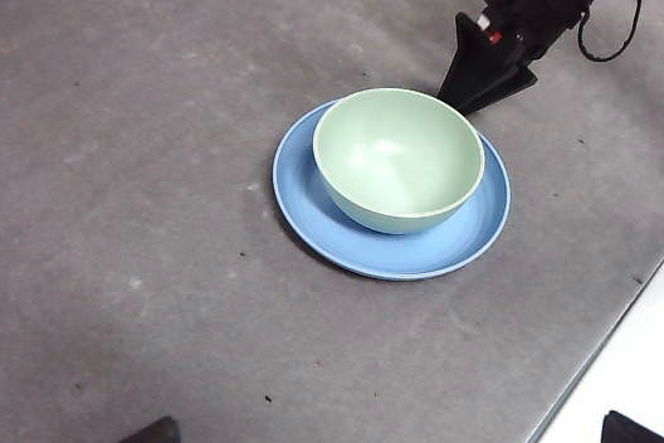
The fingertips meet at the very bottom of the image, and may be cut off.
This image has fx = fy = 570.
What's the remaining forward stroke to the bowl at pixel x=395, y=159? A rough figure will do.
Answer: 0.42 meters
